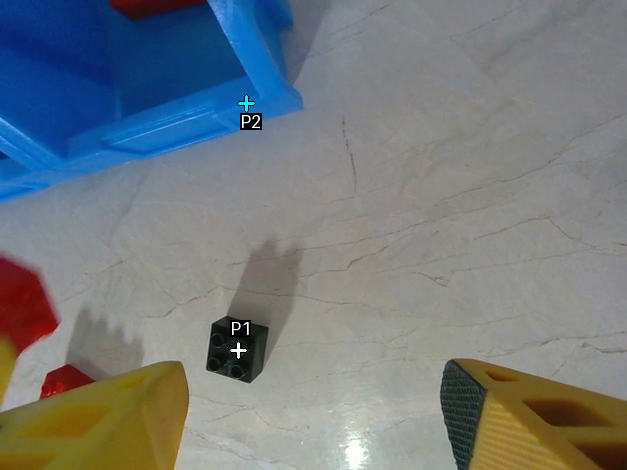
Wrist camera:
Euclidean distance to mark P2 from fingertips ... 0.144 meters
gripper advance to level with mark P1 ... 0.114 meters
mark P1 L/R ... left
